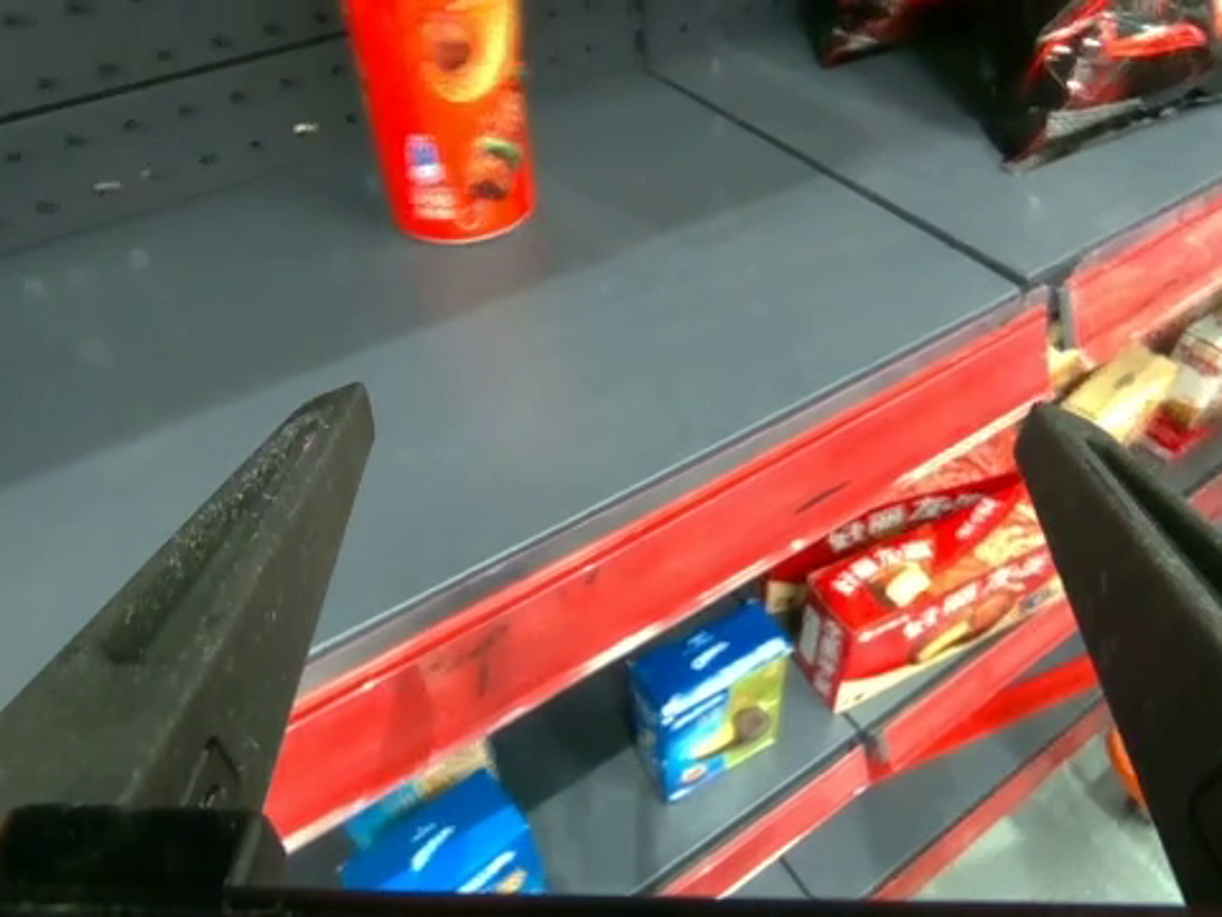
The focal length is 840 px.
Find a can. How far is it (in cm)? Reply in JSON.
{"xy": [434, 47], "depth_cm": 30.2}
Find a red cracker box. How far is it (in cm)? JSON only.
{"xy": [902, 610], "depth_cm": 60.4}
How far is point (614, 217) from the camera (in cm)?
38.3
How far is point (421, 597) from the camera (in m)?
0.24
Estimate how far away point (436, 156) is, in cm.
33.7
